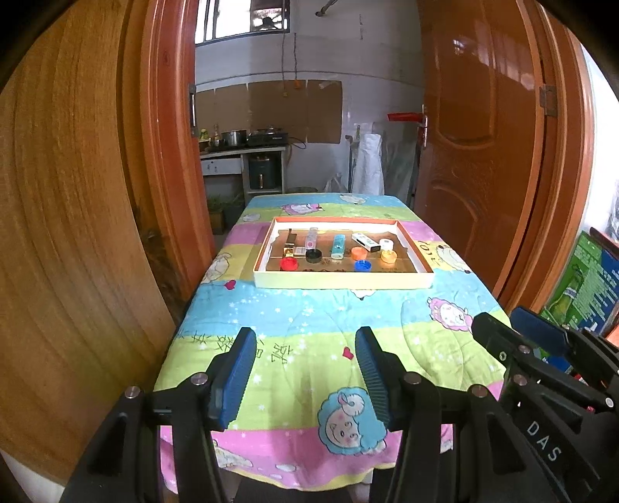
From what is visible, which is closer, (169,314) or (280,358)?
(280,358)

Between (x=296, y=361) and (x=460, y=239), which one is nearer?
(x=296, y=361)

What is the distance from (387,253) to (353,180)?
1427 mm

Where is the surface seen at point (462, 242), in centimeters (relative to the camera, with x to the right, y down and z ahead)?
(62.1, -11.5, 80.1)

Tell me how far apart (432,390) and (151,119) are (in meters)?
0.386

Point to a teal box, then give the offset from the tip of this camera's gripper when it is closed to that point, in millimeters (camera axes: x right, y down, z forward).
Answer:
[337,247], offset (60, -80, 325)

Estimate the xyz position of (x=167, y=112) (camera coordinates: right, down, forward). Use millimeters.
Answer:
(-204, -232, 245)

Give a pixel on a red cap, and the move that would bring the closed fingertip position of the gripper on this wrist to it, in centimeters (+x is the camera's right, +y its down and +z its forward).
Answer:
(288, 264), offset (-3.2, -4.6, 29.6)

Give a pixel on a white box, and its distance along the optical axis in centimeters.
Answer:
(365,241), 47.7 centimeters

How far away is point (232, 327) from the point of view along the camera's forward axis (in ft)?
1.005

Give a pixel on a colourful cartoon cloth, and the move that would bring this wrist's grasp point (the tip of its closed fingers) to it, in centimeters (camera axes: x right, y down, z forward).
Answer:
[310,321], offset (0.4, 3.5, 19.1)

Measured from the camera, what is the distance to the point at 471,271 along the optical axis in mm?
420

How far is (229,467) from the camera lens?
0.161 metres

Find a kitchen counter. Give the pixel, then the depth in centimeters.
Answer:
(240,151), 161.1 centimeters

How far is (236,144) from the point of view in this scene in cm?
168.3

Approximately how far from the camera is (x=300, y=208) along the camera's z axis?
69.5 cm

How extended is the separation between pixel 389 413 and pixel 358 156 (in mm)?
1740

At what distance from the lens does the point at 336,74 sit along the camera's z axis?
5.480 feet

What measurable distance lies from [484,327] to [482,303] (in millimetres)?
310

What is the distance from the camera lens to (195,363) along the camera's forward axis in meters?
0.252

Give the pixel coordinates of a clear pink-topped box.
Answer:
(310,239)

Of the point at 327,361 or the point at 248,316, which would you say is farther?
the point at 248,316

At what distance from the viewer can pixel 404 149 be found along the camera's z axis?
5.110ft
